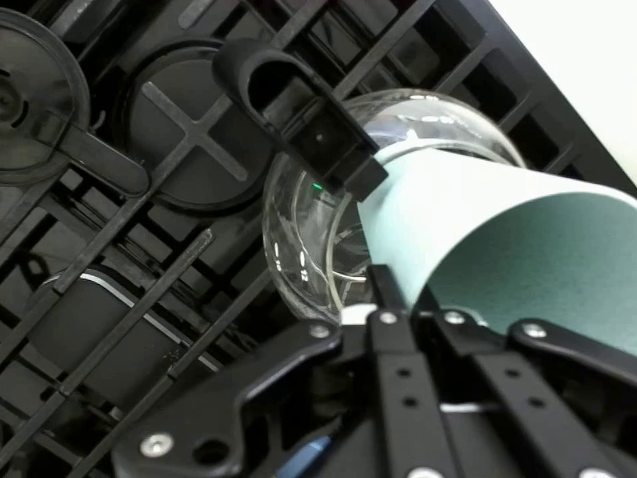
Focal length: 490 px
Which is nearer to us in this shot, point (317, 137) or the kettle located at (304, 245)?
=> point (317, 137)
Tell me the distance from the viewpoint to point (549, 359). Round it.
=> roughly 11 centimetres
Say which is more distant from the camera: point (438, 123) or point (359, 429).
=> point (438, 123)
Depth-wise, which is further back, point (243, 322) or point (484, 425)?
=> point (243, 322)
Quick one: depth of point (385, 277)? Round it.
=> roughly 16 centimetres
